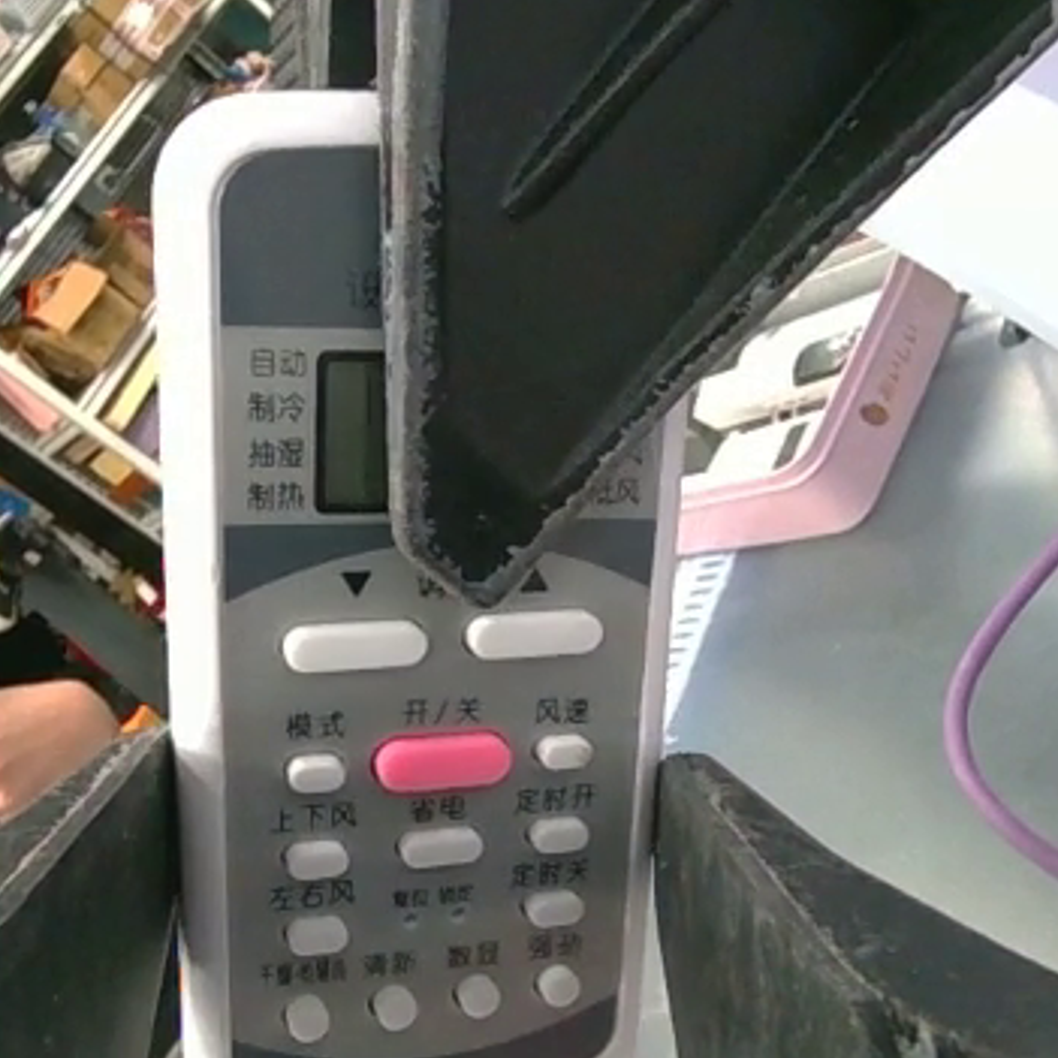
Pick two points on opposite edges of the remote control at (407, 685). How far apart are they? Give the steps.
True size ≈ 5.1 cm
Edge pixels: (173, 693), (661, 677)
Apparent size = √((661 - 173)² + (693 - 677)²) = 488 px
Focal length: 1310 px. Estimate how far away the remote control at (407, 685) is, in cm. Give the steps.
Distance = focal length · true size / apparent size = 1310 · 5.1 / 488 = 13.7 cm
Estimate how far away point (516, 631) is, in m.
0.134
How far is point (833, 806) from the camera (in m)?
0.619
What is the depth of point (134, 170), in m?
3.677
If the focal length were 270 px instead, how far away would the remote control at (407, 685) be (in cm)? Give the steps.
Distance = focal length · true size / apparent size = 270 · 5.1 / 488 = 2.8 cm
